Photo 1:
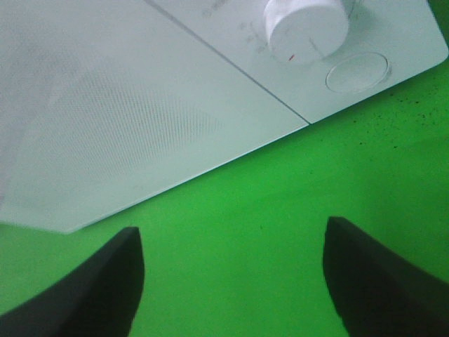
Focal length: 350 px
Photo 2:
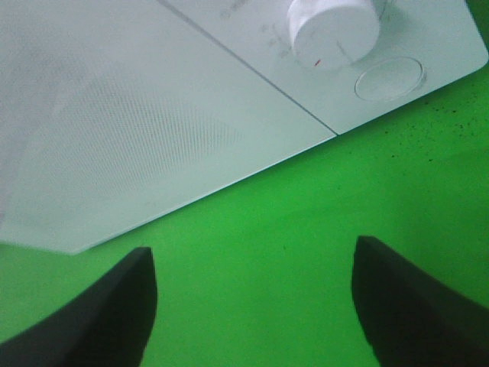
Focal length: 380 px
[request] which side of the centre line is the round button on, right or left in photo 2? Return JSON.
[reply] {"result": "right"}
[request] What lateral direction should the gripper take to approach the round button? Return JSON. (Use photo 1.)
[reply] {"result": "right"}
